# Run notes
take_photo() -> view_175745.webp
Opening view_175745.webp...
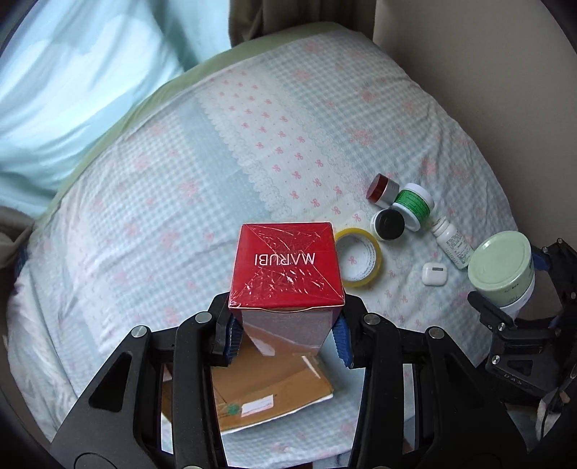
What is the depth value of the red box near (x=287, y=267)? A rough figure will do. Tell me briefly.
8 cm.
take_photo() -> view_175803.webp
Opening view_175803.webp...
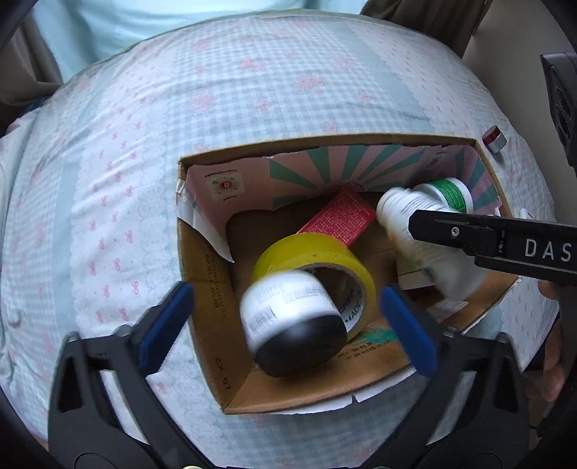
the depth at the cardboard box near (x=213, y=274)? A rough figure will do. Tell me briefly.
Roughly 16 cm.
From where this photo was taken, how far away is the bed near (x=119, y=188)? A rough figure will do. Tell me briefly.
Estimated at 23 cm.
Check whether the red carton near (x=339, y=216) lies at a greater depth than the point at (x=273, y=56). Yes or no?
no
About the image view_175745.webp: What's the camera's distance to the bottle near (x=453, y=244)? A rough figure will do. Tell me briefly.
33 cm, roughly.
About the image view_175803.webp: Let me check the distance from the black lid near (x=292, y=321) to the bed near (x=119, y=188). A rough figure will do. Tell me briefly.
28 cm
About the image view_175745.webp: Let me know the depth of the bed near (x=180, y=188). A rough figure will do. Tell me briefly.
Around 41 cm.
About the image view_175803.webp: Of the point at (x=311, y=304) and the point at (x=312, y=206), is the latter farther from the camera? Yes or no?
yes
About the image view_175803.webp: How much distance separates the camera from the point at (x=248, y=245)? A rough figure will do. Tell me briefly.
22 cm or so.
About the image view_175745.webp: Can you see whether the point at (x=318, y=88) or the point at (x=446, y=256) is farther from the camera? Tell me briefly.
The point at (x=318, y=88).
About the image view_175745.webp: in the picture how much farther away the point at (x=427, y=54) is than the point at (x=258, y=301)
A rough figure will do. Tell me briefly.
37 cm farther.
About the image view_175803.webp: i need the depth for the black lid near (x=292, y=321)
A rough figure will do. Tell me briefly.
Looks like 11 cm.
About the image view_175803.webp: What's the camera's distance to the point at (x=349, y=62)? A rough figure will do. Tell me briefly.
Approximately 33 cm.
